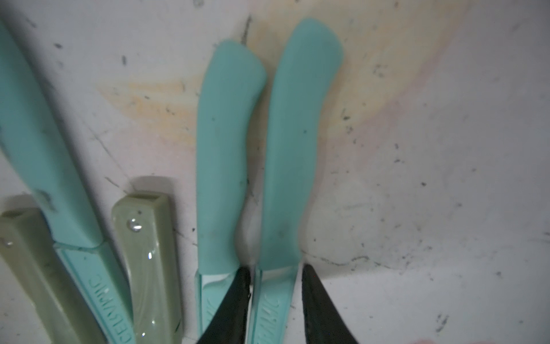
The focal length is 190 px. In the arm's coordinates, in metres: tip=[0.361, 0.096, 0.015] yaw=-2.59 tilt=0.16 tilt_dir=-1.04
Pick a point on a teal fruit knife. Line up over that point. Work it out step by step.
Teal fruit knife: at (218, 132)
Where the gripper would land: (273, 279)
Offset right in the image ≈ -0.019 m
Offset up in the image ≈ 0.069 m
Image right, in the arm's axes = (cos(yaw), sin(yaw)) = (cos(-2.59), sin(-2.59)) = (-0.852, -0.524)
Image up, in the arm's axes = (-sin(yaw), cos(yaw)) = (0.524, -0.852)
Move = offset right · image right + offset up · image up = -0.019 · (-0.852, -0.524) + 0.069 · (0.524, -0.852) = (0.052, -0.049) m
Goal = tip + move = (0.361, 0.096) + (0.052, -0.049) = (0.413, 0.047) m
Length of the move = √(0.052² + (-0.049)²) = 0.071 m
Lined up before moving (within 0.02 m)? 0.071 ≥ 0.02, so no
